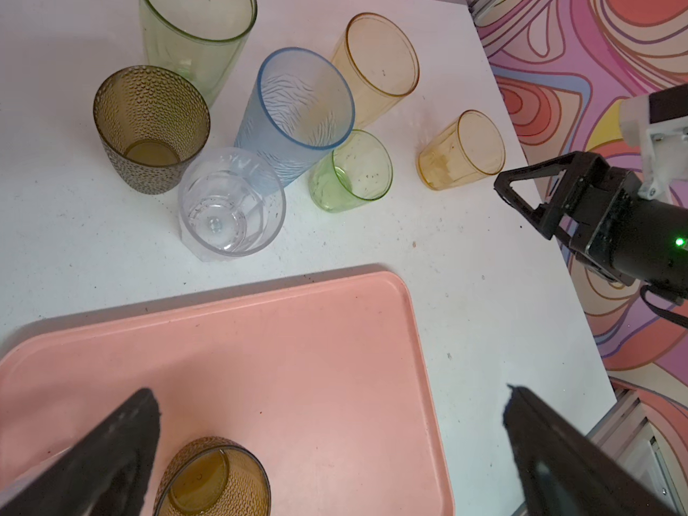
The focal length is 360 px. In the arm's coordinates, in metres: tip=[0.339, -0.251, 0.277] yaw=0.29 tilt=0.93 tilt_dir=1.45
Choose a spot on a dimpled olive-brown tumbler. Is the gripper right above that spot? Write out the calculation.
Dimpled olive-brown tumbler: at (213, 489)
Going straight down, the gripper lands at: (185, 373)
Offset right in the image ≈ 0.032 m
Offset up in the image ≈ -0.083 m
Image right, in the arm's axes = (cos(yaw), sin(yaw)) = (cos(0.29), sin(0.29)) = (0.958, 0.286)
Image up, in the arm's axes = (-sin(yaw), cos(yaw)) = (-0.286, 0.958)
Move = offset right * image right + offset up * image up = 0.032 * (0.958, 0.286) + (-0.083) * (-0.286, 0.958) = (0.054, -0.070) m
New position = tip + move = (0.339, -0.251) + (0.054, -0.070) = (0.393, -0.321) m
Distance to move = sqrt(0.054^2 + (-0.070)^2) = 0.088 m
Lined up (within 0.02 m)? 0.088 >= 0.02, so no
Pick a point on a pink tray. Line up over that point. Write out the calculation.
Pink tray: at (291, 371)
Going straight down, the gripper lands at: (185, 373)
Offset right in the image ≈ 0.098 m
Offset up in the image ≈ -0.002 m
Image right, in the arm's axes = (cos(yaw), sin(yaw)) = (cos(0.29), sin(0.29)) = (0.958, 0.286)
Image up, in the arm's axes = (-sin(yaw), cos(yaw)) = (-0.286, 0.958)
Move = offset right * image right + offset up * image up = 0.098 * (0.958, 0.286) + (-0.002) * (-0.286, 0.958) = (0.094, 0.026) m
New position = tip + move = (0.339, -0.251) + (0.094, 0.026) = (0.433, -0.225) m
Distance to move = sqrt(0.094^2 + 0.026^2) = 0.098 m
Lined up to begin with (within 0.02 m)? 0.098 >= 0.02, so no
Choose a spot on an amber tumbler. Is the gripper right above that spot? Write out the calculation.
Amber tumbler: at (153, 121)
Going straight down, the gripper lands at: (185, 373)
Offset right in the image ≈ -0.057 m
Offset up in the image ≈ 0.195 m
Image right, in the arm's axes = (cos(yaw), sin(yaw)) = (cos(0.29), sin(0.29)) = (0.958, 0.286)
Image up, in the arm's axes = (-sin(yaw), cos(yaw)) = (-0.286, 0.958)
Move = offset right * image right + offset up * image up = -0.057 * (0.958, 0.286) + 0.195 * (-0.286, 0.958) = (-0.110, 0.171) m
New position = tip + move = (0.339, -0.251) + (-0.110, 0.171) = (0.229, -0.080) m
Distance to move = sqrt((-0.110)^2 + 0.171^2) = 0.203 m
Lined up (within 0.02 m)? 0.203 >= 0.02, so no
